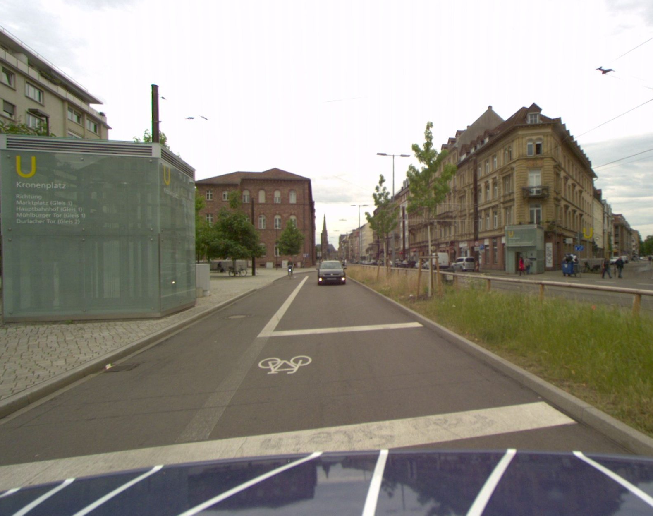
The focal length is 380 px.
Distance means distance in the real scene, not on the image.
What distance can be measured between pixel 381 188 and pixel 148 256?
45.6 ft

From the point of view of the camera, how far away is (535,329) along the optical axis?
5511 millimetres

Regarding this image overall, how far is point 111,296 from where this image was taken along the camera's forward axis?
32.9 feet

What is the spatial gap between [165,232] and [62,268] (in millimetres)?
2318

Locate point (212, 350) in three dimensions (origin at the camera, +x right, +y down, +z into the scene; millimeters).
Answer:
(-2087, 1771, 7595)

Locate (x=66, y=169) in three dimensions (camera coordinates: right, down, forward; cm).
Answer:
(-599, -208, 1003)

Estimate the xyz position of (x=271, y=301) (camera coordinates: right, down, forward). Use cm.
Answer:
(-207, 176, 1571)

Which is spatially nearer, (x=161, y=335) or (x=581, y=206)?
(x=161, y=335)

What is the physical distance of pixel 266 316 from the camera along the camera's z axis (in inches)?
457

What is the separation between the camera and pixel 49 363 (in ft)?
22.8

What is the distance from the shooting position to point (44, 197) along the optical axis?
1001 centimetres

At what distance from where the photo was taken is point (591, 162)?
5748 cm

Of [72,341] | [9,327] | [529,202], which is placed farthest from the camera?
[529,202]

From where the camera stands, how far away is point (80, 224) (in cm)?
1004

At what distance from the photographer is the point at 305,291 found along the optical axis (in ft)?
64.3

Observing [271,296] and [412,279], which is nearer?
[412,279]

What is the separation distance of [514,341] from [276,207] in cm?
6902

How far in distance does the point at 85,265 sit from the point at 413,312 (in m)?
8.15

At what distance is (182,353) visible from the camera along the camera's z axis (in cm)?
755

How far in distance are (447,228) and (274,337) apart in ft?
188

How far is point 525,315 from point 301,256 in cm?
6591

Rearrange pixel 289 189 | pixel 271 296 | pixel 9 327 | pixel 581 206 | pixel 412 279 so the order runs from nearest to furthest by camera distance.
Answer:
pixel 9 327 → pixel 412 279 → pixel 271 296 → pixel 581 206 → pixel 289 189

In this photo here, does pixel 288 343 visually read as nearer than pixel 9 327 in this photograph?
Yes
